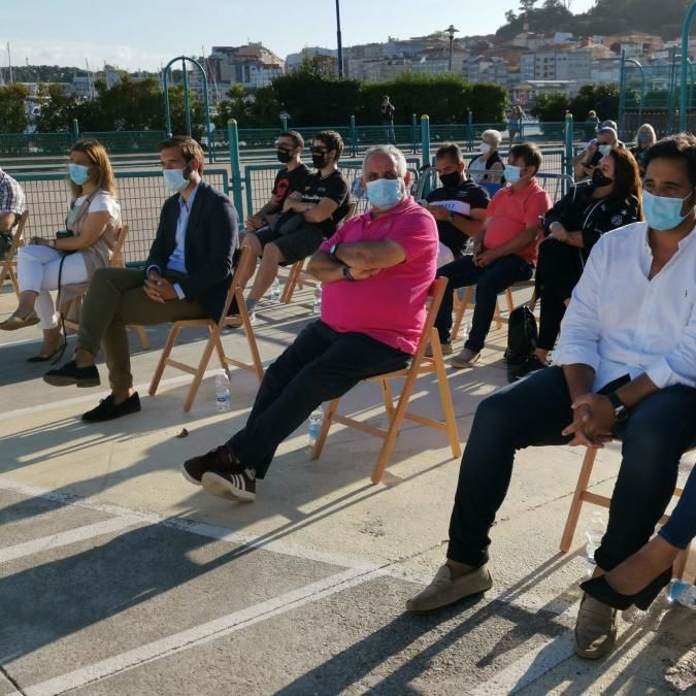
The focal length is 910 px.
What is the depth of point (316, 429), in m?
4.949
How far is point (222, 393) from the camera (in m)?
5.582
